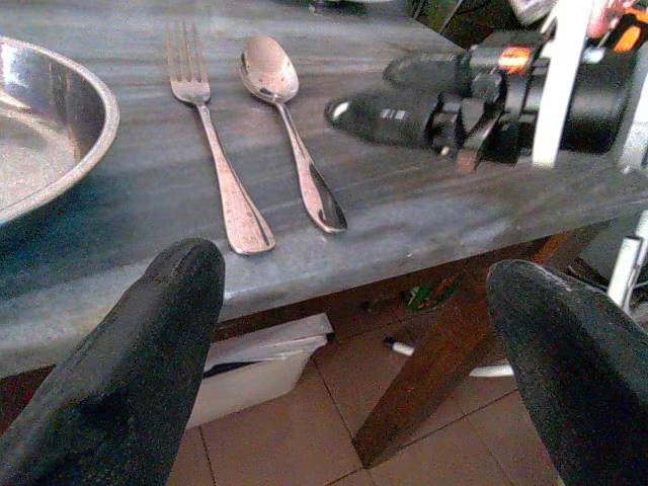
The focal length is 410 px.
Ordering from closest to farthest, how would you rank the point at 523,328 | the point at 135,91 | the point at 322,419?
the point at 523,328
the point at 135,91
the point at 322,419

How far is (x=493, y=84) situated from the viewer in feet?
0.616

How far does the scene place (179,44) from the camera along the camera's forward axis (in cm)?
32.8

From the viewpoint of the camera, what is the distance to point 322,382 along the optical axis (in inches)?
37.37

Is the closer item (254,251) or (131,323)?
(131,323)

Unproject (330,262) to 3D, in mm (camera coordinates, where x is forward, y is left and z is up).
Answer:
(195, -1, -10)

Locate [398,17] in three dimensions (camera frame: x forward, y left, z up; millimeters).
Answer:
(568, -97, 313)

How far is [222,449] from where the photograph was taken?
31.50 inches

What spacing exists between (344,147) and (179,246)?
194 mm

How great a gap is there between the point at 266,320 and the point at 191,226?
0.185 feet

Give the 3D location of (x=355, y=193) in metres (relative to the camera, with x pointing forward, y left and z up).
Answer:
(0.236, -0.016, 0.028)

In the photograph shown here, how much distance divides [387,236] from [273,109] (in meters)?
0.132

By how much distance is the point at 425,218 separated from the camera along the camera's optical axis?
0.236 m

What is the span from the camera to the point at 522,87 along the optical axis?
7.19 inches

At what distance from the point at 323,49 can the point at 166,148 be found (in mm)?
243

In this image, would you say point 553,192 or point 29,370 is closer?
point 29,370

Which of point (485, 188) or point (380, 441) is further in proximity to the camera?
point (380, 441)

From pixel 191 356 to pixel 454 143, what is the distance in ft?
0.574

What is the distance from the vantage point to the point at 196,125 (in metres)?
0.249

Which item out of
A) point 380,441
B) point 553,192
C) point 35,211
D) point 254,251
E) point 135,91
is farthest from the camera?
point 380,441

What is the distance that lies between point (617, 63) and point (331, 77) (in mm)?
232

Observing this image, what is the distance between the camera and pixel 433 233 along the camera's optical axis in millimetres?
227

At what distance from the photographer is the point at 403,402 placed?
673mm
